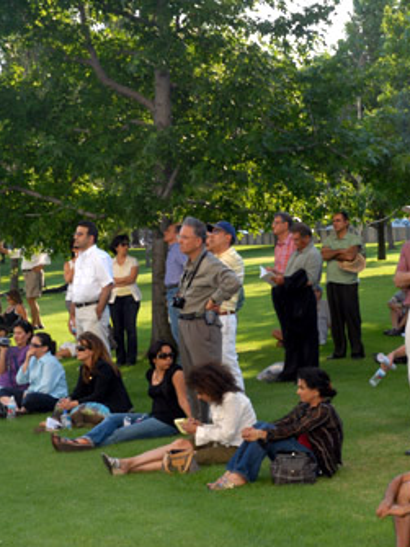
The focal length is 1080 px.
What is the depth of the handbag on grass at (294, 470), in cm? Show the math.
Edge pixels: (270, 469), (318, 469)
Physical size ~ 38.7 cm
Apparent size = 318 - 270 = 48 px
Depth = focal length * physical size / apparent size = 1080 * 38.7 / 48 = 870.8 cm
